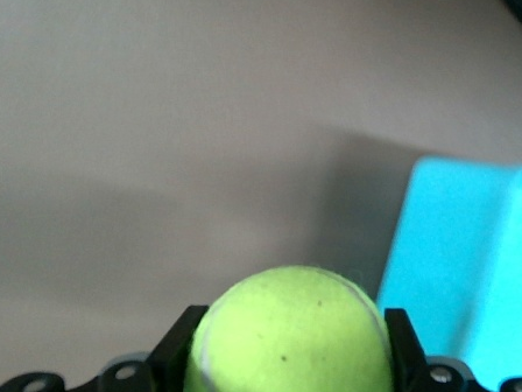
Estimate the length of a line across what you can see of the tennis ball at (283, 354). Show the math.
True size ≈ 5.6 cm
Endpoints: (190, 354), (389, 354)
Size in pixels = 389 - 190 = 199 px
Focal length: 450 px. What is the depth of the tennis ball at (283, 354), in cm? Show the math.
Distance from the camera = focal length · true size / size in pixels = 450 · 5.6 / 199 = 12.7 cm
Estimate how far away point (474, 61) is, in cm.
27.2
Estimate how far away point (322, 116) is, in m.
0.238
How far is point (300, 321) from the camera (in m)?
0.126
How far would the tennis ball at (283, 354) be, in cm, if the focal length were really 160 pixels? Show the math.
Distance from the camera = focal length · true size / size in pixels = 160 · 5.6 / 199 = 4.5 cm
